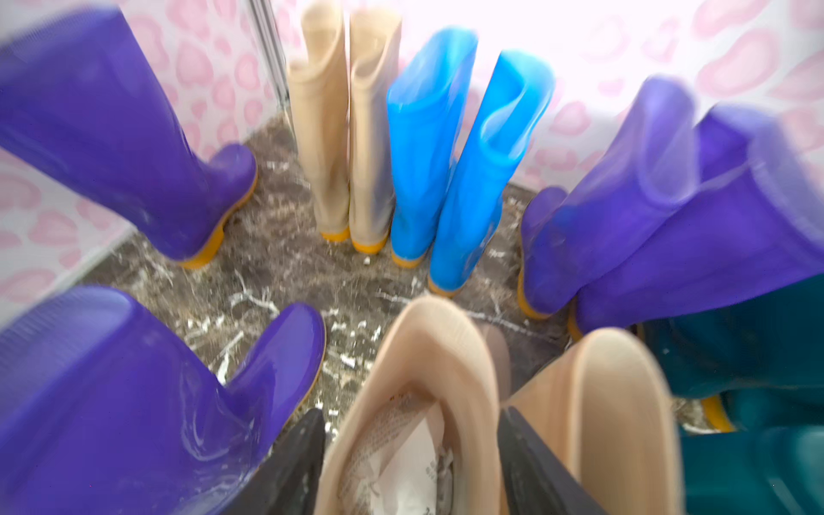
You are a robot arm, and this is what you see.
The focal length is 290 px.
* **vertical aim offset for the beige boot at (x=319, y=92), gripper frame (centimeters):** up by 9.8
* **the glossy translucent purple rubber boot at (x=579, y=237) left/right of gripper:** right
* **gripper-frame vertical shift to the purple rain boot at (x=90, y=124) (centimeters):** up by 7.2
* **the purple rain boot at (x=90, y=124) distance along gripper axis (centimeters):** 23.9
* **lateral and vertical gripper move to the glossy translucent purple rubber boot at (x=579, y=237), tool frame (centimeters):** right by 17.3, down by 2.5
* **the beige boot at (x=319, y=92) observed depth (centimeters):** 26.7
